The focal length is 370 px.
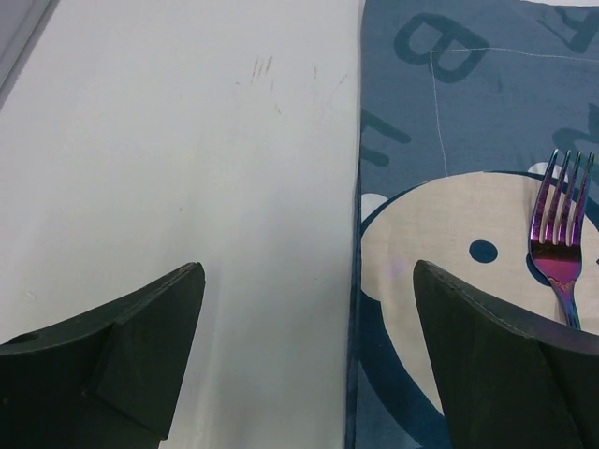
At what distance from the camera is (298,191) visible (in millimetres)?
207

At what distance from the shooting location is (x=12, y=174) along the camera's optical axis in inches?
8.46

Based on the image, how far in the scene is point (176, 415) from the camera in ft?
0.533

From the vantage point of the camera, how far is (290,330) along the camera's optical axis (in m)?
0.176

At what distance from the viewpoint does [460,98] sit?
0.230 metres

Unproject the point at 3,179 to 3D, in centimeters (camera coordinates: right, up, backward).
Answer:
(-17.8, 2.7, -21.4)

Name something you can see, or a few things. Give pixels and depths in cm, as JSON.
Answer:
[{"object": "iridescent purple metal fork", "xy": [560, 238], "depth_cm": 19.2}, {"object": "blue bear-print cloth mat", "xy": [439, 112], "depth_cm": 22.6}]

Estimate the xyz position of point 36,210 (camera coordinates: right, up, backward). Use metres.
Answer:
(-0.152, 0.008, -0.205)

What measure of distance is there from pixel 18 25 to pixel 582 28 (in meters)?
0.407

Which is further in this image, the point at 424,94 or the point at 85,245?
the point at 424,94

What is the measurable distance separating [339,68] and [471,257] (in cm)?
14.8

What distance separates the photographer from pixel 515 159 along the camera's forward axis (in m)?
0.212

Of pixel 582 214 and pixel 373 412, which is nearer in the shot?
pixel 373 412

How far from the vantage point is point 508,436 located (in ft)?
0.260

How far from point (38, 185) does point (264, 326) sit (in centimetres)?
15.8

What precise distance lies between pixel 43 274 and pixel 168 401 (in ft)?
0.407

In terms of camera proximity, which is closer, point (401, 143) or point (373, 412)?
point (373, 412)

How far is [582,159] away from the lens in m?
0.211
